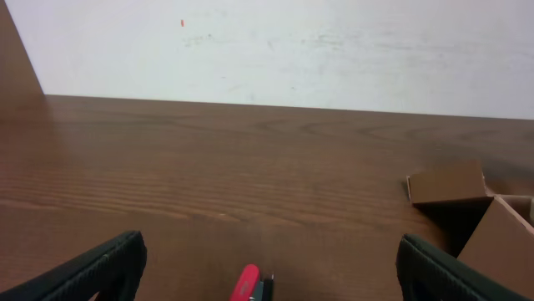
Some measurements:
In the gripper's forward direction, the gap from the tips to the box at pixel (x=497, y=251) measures 9 cm.
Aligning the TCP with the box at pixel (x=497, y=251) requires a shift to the right.
